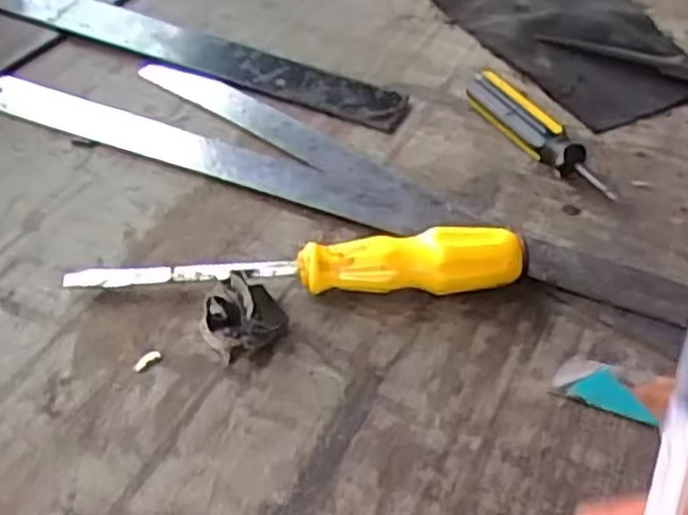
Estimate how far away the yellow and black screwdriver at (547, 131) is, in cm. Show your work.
Edges: (470, 79), (617, 198)
True span across the line of sight ≈ 10.4 cm
Span in pixels = √((617 − 470)² + (198 − 79)²) = 189 px
Focal length ≈ 780 px
Distance from the camera = focal length × true span / span in pixels = 780 × 10.4 / 189 = 42.9 cm
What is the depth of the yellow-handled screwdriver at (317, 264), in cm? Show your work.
Edges: (66, 273), (524, 270)
True span across the line of sight ≈ 20.6 cm
Span in pixels = √((524 − 66)² + (273 − 270)²) = 458 px
Distance from the camera = focal length × true span / span in pixels = 780 × 20.6 / 458 = 35.1 cm
